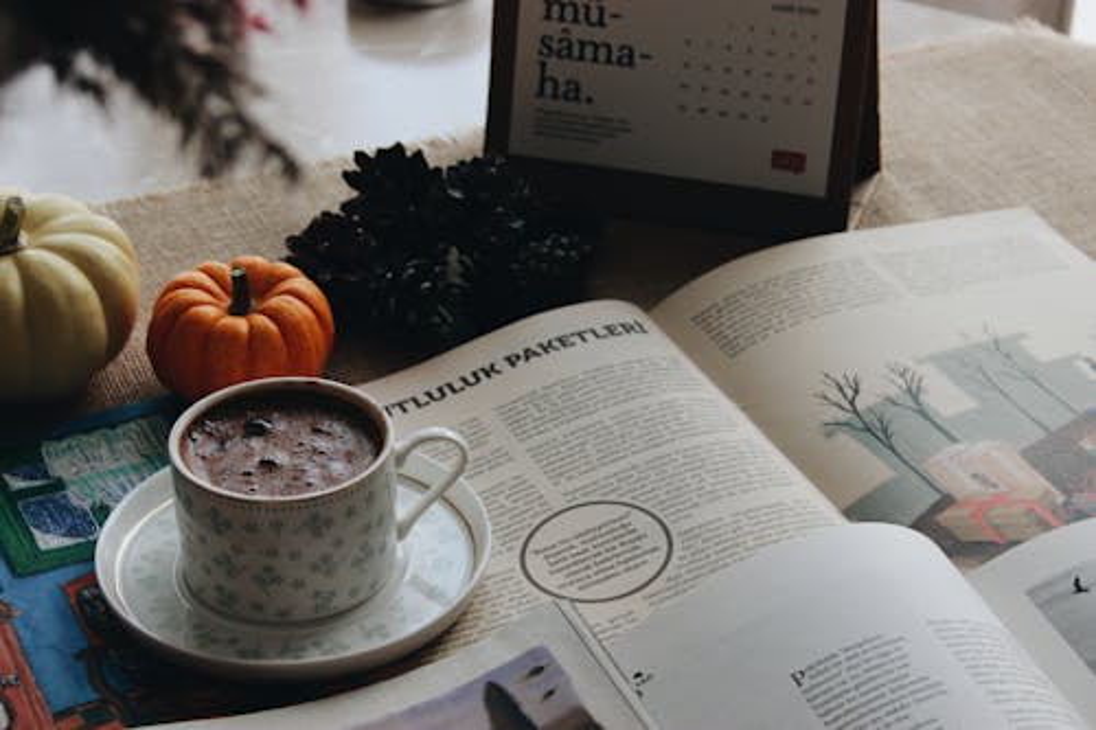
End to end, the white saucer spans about 12.1 centimetres.
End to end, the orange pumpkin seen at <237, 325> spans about 6.9 centimetres.
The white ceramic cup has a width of 7.8 centimetres.
